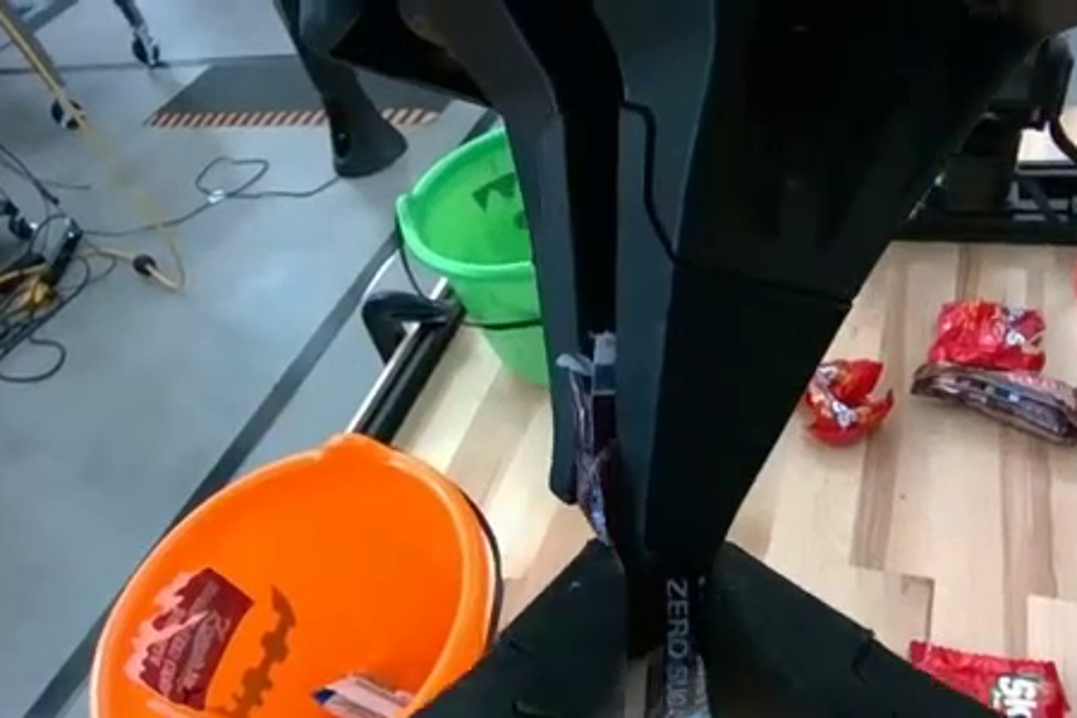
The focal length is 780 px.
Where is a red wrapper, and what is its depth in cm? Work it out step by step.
Pixel: (987, 333)
Edge pixels: (937, 329), (1039, 340)
Size in pixels = sqrt((1039 - 937)^2 + (340 - 329)^2) = 103 px
True size ≈ 6.0 cm
Distance = focal length * true size / size in pixels = 780 * 6.0 / 103 = 45.4 cm
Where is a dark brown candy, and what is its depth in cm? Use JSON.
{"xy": [1042, 405], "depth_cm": 43.6}
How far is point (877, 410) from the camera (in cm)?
45.3
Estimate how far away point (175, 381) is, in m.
2.07
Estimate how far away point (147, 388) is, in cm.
207.8
